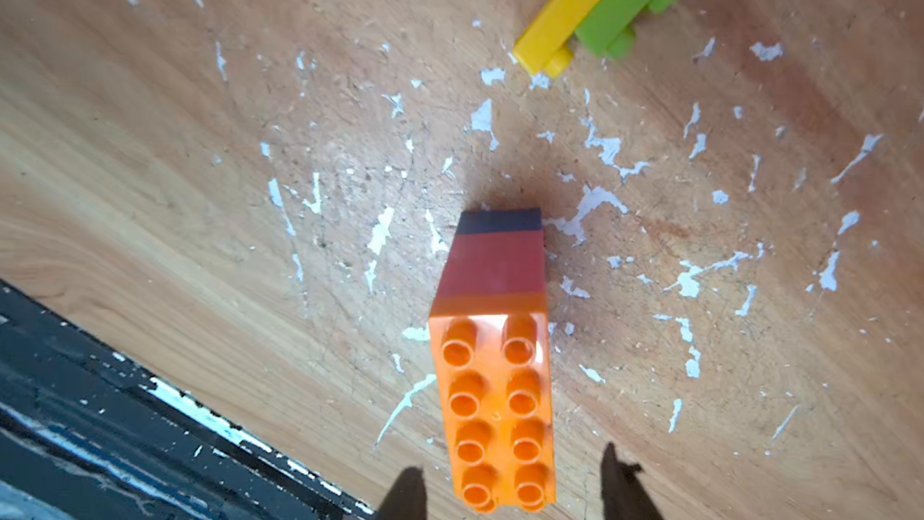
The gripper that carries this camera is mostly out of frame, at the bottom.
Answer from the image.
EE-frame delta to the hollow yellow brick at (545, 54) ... 1cm to the right, 7cm up, 8cm forward.
